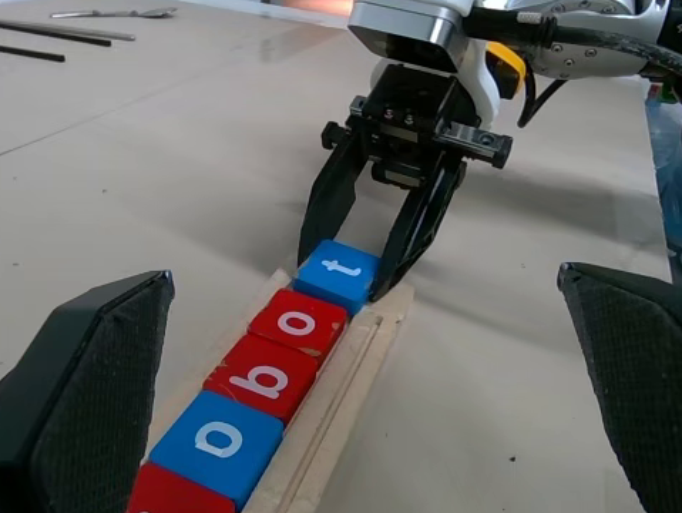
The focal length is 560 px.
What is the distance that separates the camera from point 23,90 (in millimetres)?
441

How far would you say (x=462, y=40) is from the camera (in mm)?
215

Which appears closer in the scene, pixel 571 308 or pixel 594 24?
pixel 571 308

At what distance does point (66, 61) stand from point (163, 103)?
0.151m

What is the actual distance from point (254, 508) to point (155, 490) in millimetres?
28

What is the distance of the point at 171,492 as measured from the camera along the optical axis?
148 mm

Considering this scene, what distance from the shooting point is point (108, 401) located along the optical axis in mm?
73

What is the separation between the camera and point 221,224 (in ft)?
0.974

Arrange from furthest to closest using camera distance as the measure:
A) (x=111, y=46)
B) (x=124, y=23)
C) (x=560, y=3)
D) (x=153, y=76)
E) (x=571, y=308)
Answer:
(x=124, y=23) > (x=111, y=46) > (x=153, y=76) > (x=560, y=3) > (x=571, y=308)

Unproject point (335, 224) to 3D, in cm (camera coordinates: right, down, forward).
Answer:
(-0.2, -1.5, 26.7)

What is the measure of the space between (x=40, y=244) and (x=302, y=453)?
176 millimetres

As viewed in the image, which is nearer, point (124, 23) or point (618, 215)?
point (618, 215)

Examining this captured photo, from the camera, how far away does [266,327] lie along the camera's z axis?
20.7cm

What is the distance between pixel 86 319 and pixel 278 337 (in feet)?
0.437

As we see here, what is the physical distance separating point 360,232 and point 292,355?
120 millimetres

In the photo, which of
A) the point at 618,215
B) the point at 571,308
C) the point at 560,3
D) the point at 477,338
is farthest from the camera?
the point at 618,215

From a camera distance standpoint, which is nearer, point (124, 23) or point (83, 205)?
point (83, 205)

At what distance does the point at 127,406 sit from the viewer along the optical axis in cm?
7.9

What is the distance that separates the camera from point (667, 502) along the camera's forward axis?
71 mm

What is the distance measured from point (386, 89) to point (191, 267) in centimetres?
12.2

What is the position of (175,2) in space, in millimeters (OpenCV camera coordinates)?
(-242, -374, 813)

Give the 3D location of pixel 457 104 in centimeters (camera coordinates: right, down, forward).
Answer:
(5.3, -6.8, 25.4)

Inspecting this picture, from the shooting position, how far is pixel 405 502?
0.171 meters
